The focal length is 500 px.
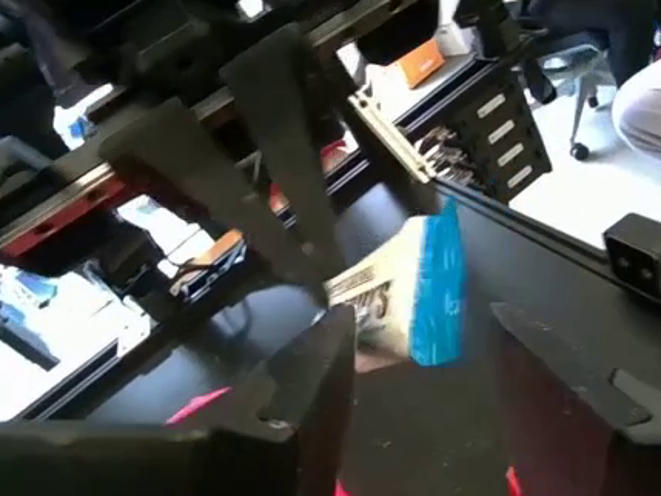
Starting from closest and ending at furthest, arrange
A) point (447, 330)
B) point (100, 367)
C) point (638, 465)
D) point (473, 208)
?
point (638, 465)
point (447, 330)
point (473, 208)
point (100, 367)

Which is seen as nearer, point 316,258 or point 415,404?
point 316,258

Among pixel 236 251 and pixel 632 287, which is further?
pixel 236 251

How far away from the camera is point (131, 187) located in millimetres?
157

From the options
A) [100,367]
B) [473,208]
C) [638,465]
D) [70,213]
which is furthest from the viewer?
[100,367]

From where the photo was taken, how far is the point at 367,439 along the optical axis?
378mm

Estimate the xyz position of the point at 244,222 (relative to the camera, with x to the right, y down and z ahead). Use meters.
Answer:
(-0.026, -0.008, 0.153)

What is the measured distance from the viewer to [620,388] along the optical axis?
6.5 centimetres

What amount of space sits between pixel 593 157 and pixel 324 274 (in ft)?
5.669

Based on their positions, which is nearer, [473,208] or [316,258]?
[316,258]

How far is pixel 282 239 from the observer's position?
0.151 meters

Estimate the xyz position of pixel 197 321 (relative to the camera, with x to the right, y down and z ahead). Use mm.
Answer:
(-172, 96, 665)

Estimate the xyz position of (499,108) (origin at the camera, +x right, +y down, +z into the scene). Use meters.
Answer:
(0.246, -0.202, 0.705)

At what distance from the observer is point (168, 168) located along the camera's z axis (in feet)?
0.492

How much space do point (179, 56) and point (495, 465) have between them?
11.43 inches

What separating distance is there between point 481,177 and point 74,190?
65.3cm

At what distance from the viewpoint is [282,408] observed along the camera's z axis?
0.063m

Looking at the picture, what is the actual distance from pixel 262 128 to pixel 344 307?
0.071m

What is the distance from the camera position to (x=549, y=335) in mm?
84

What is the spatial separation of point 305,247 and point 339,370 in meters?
0.073

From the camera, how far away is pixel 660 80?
691 mm

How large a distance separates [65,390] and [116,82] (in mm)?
666

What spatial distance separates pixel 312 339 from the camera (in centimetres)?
8.6
